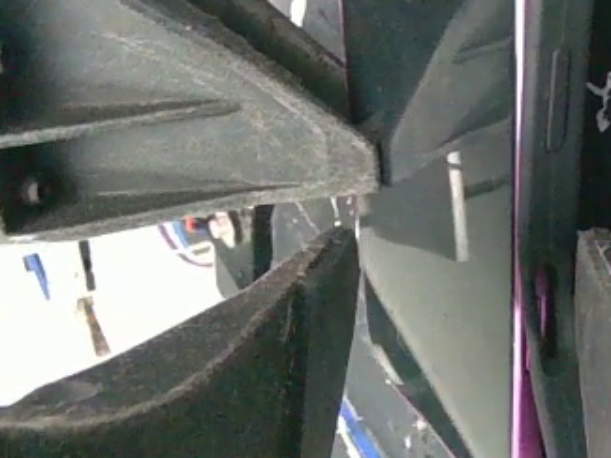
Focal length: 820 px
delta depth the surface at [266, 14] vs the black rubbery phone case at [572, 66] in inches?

2.8

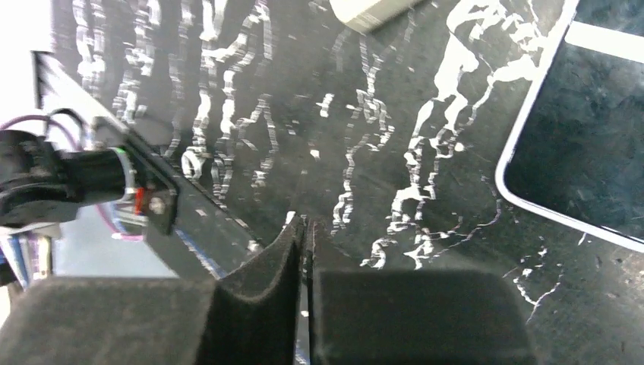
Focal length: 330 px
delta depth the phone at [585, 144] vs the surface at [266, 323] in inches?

3.2

